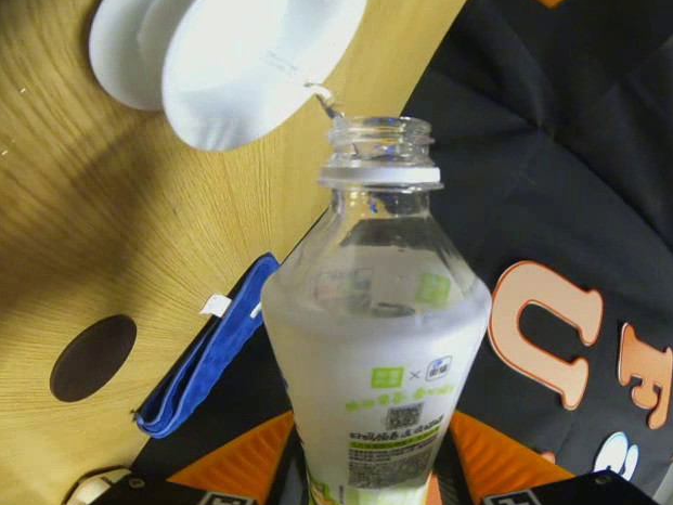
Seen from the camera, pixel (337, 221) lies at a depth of 8.3 centimetres.
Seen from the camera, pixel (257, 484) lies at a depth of 7.6 centimetres.
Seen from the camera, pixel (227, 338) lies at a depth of 39.7 centimetres.
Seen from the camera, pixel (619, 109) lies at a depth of 50.5 centimetres.
